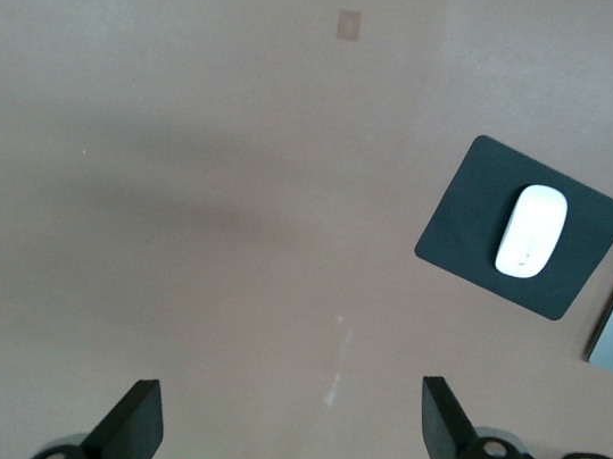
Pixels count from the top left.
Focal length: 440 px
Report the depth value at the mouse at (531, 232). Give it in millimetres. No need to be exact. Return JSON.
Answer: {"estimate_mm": 487}
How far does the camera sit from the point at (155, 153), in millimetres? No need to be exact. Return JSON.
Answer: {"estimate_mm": 532}
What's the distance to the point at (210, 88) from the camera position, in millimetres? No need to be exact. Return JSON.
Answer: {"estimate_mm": 504}
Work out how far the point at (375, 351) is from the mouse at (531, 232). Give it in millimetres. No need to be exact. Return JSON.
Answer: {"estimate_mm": 244}
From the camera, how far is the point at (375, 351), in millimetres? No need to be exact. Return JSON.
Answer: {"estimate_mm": 578}
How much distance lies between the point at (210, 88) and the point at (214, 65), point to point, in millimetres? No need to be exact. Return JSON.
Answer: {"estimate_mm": 25}
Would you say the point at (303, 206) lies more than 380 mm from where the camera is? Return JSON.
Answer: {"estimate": true}
